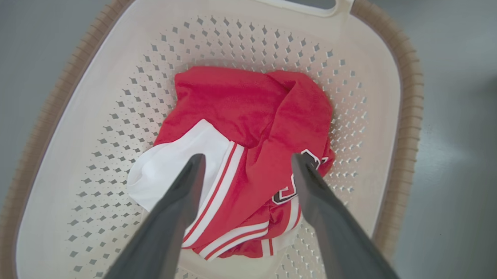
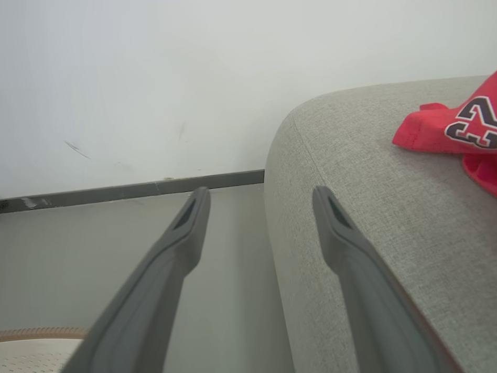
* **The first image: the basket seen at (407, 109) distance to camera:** 13 cm
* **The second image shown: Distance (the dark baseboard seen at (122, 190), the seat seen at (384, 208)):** 71 cm
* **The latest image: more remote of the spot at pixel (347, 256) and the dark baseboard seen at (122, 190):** The dark baseboard seen at (122, 190)
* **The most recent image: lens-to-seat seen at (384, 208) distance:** 19 cm
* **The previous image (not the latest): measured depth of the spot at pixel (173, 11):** 19 cm
